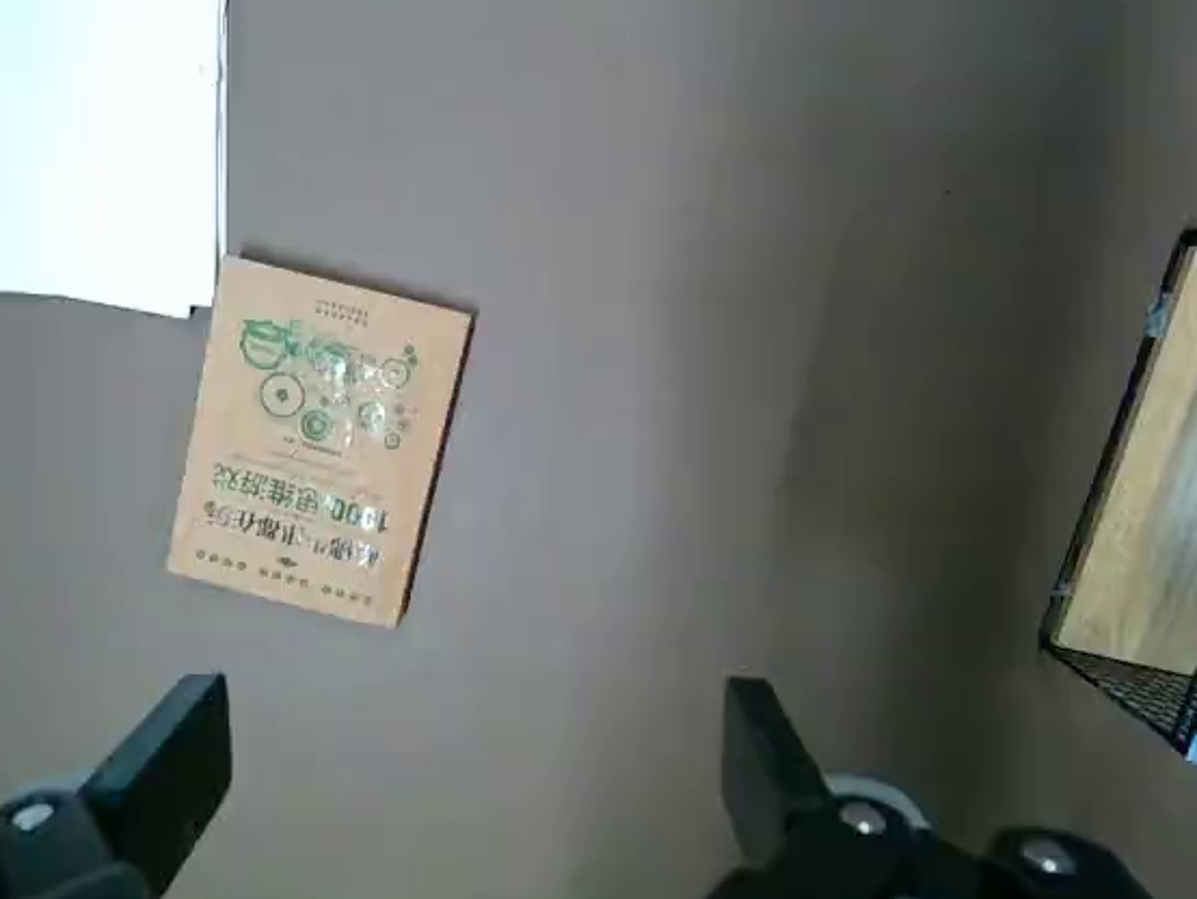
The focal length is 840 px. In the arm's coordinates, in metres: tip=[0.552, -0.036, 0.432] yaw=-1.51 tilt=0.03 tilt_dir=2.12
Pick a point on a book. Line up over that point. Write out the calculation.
Book: pixel (329, 374)
Spot straight below the gripper: (539, 405)
Offset right in the image ≈ -0.142 m
Offset up in the image ≈ 0.023 m
Image right, in the arm's axes = (cos(yaw), sin(yaw)) = (cos(-1.51), sin(-1.51)) = (0.061, -0.998)
Image up, in the arm's axes = (-sin(yaw), cos(yaw)) = (0.998, 0.061)
Move = offset right · image right + offset up · image up = -0.142 · (0.061, -0.998) + 0.023 · (0.998, 0.061) = (0.014, 0.143) m
New position = tip + move = (0.552, -0.036) + (0.014, 0.143) = (0.566, 0.107) m
Length of the move = √(0.014² + 0.143²) = 0.144 m
Already lined up (within 0.02 m)? 0.144 ≥ 0.02, so no
